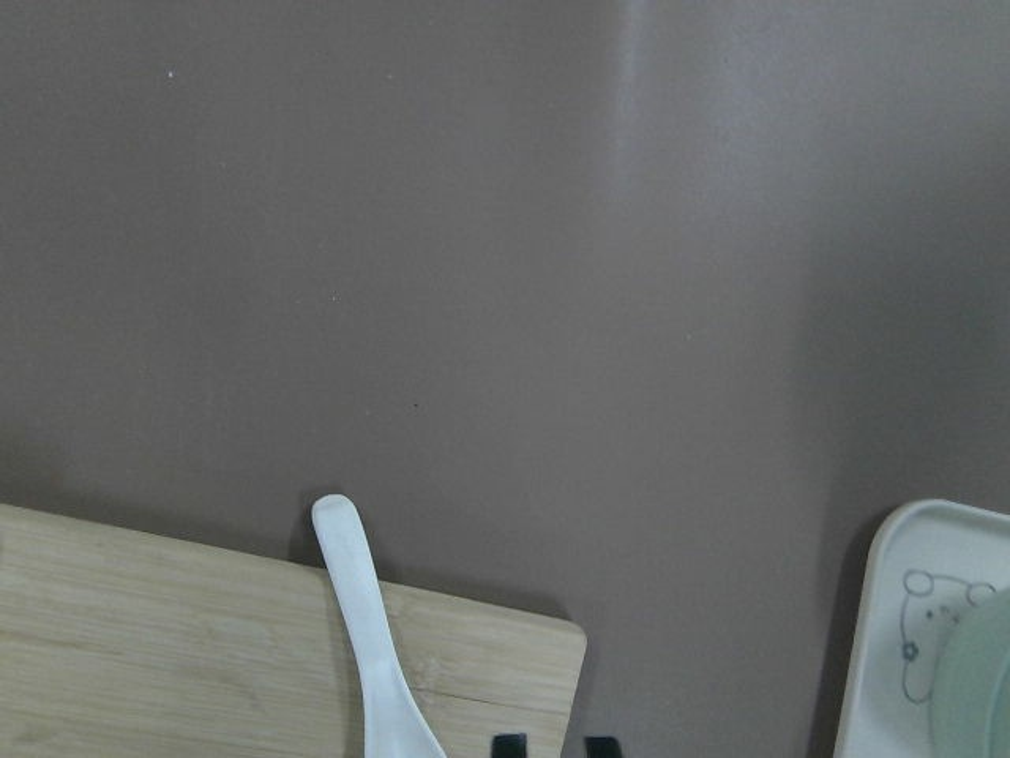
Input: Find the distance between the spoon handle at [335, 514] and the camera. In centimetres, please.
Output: Approx. 27.9 cm
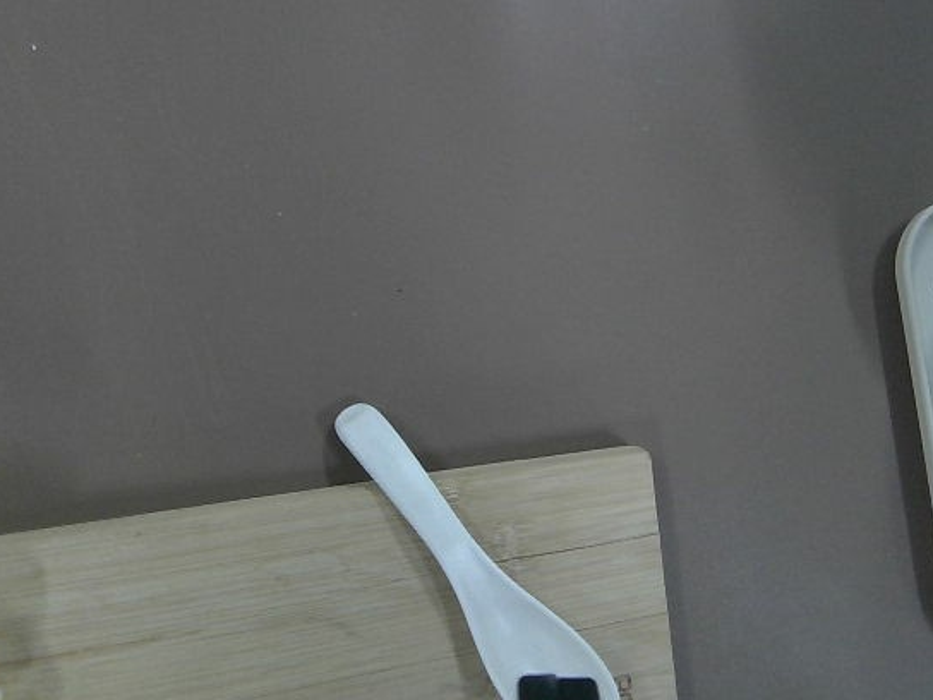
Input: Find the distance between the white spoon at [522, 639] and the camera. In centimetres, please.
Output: Approx. 25.8 cm
